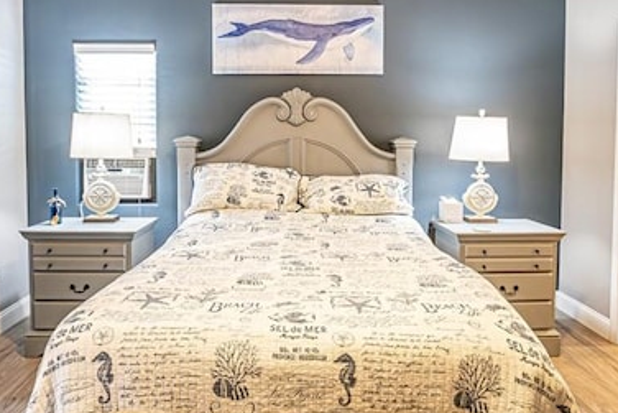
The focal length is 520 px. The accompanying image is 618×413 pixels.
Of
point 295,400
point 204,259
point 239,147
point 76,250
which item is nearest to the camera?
point 295,400

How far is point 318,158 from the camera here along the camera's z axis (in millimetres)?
3653

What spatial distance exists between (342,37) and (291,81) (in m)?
0.49

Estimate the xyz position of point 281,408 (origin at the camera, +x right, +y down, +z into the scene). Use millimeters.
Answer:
(-74, 539, 1480)

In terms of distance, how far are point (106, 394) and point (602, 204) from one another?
10.5 ft

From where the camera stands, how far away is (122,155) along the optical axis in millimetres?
3234

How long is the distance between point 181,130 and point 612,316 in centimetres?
309

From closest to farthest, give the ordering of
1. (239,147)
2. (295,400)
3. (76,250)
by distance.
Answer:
(295,400) < (76,250) < (239,147)

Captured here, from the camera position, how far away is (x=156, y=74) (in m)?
3.67

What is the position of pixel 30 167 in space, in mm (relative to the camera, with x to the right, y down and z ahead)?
(-1986, -289, 3712)

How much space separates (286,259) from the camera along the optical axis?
224cm

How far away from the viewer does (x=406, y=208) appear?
3.39 metres

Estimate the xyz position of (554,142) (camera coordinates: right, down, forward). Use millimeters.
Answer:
(1826, -484, 3867)

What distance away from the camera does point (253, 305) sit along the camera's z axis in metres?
1.70

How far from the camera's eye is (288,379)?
4.83 ft

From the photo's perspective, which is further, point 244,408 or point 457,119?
point 457,119

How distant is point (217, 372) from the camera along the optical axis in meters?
1.48

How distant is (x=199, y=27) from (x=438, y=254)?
2.38 metres

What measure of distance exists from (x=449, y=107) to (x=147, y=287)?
2.70 metres

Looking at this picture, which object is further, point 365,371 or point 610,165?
point 610,165

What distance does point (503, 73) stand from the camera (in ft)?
12.3

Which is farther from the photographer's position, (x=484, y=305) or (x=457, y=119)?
(x=457, y=119)

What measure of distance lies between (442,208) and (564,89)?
1.33m
